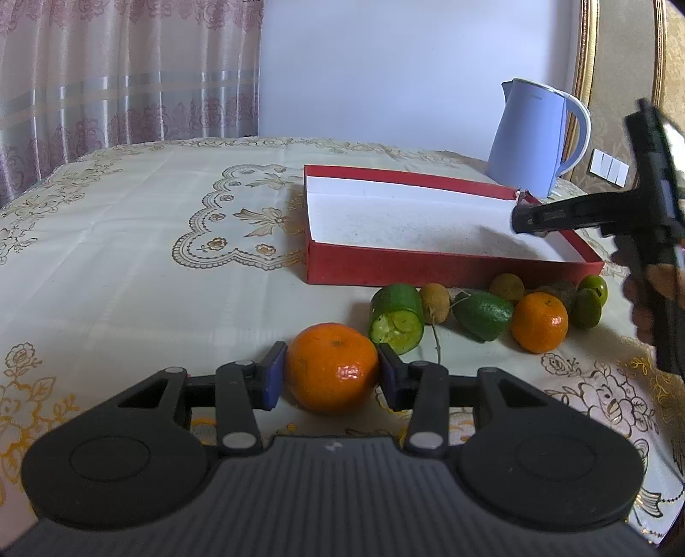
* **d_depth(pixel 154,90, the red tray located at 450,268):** 50.3 cm.
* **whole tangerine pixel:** 332,369
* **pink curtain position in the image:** 107,73
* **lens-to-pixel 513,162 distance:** 52.1 cm.
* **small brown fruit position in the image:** 435,302
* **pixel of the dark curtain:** Not in frame.
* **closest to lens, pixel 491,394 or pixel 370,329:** Pixel 491,394.
